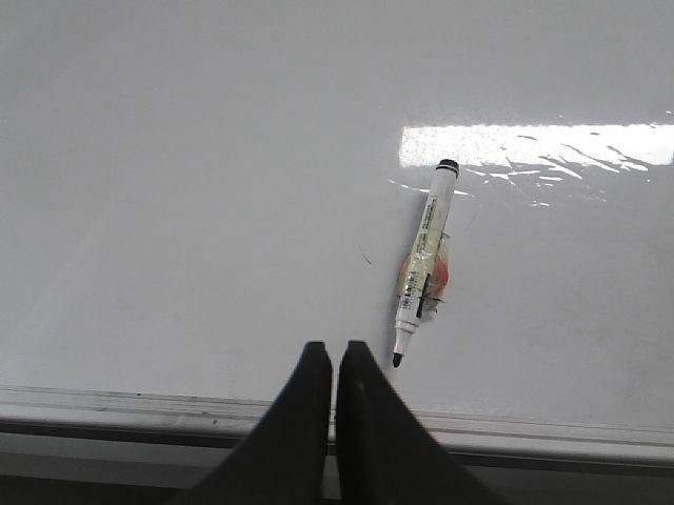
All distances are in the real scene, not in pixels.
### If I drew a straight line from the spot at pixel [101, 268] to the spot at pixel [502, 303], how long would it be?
In the real scene, the spot at pixel [101, 268] and the spot at pixel [502, 303] are separated by 25.9 cm, point to point.

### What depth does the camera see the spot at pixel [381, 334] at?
From the lens, the spot at pixel [381, 334] is about 32.3 cm away.

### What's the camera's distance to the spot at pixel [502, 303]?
Seen from the camera, the spot at pixel [502, 303] lies at a depth of 33.2 cm.

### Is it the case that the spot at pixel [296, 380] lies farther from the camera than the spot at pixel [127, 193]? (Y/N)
N.

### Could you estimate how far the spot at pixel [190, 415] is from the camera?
In this image, the depth of the spot at pixel [190, 415] is roughly 30.1 cm.

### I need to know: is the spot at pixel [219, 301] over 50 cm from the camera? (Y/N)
N.

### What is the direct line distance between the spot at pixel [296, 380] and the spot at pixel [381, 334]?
The segment joining the spot at pixel [296, 380] and the spot at pixel [381, 334] has a length of 23.8 cm.

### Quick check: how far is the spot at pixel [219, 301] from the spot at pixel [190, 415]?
distance from the spot at pixel [219, 301] to the spot at pixel [190, 415] is roughly 6.9 cm

